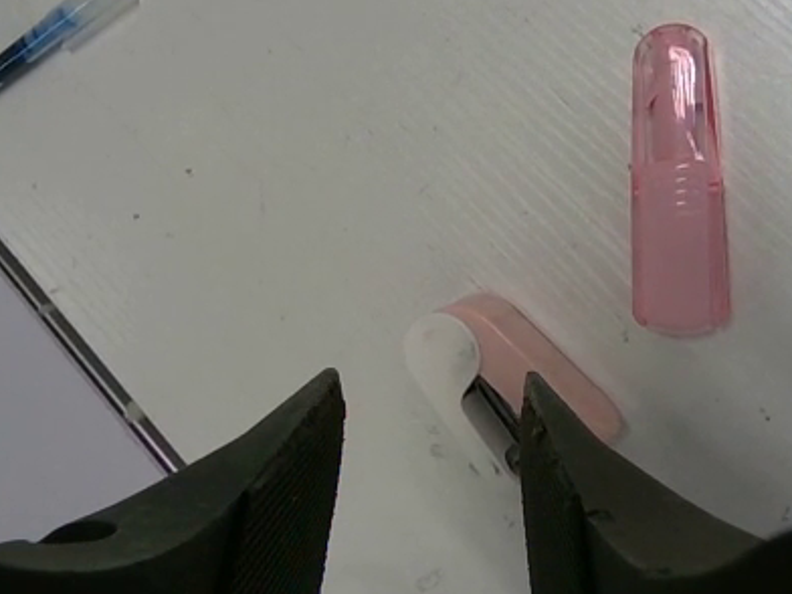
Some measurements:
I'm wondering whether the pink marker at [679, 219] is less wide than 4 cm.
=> Yes
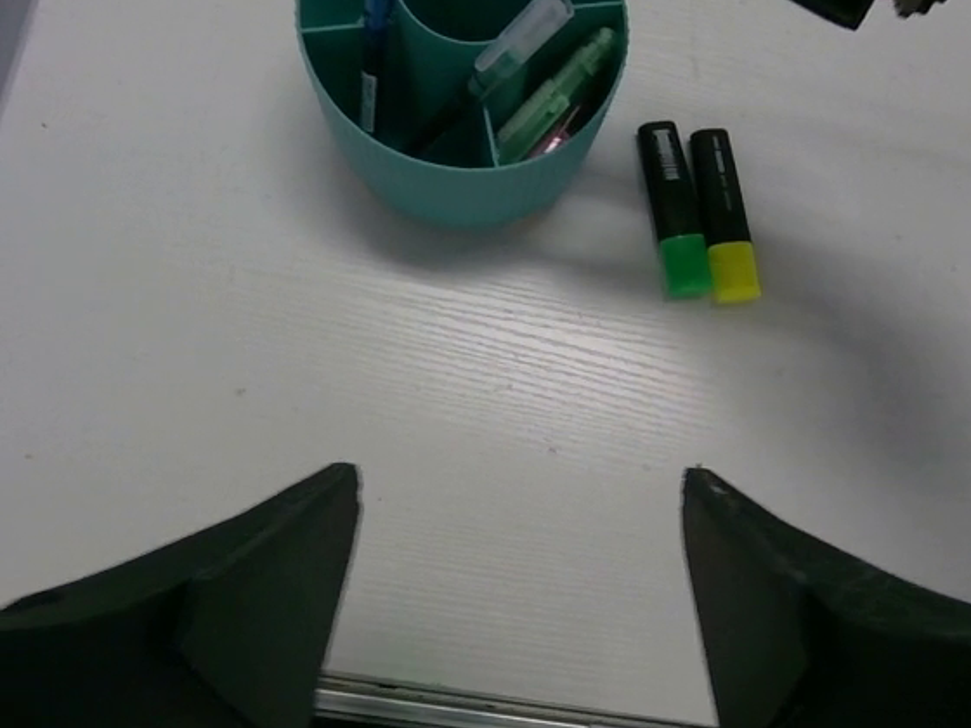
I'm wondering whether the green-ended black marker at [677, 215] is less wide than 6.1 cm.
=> Yes
